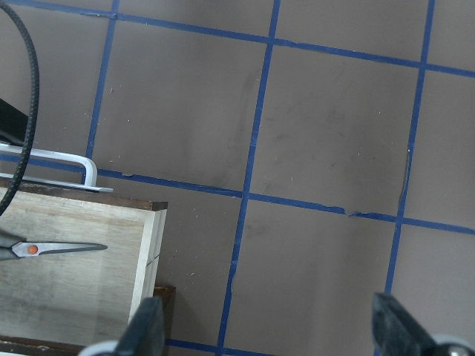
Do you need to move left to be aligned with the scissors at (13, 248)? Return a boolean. True
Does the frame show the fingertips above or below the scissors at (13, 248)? Below.
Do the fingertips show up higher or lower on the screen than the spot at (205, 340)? Higher.
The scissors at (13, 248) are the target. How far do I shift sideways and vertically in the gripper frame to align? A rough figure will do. Left 26 centimeters / down 4 centimeters.
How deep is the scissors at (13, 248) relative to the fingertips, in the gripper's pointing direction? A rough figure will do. About 21 centimeters.
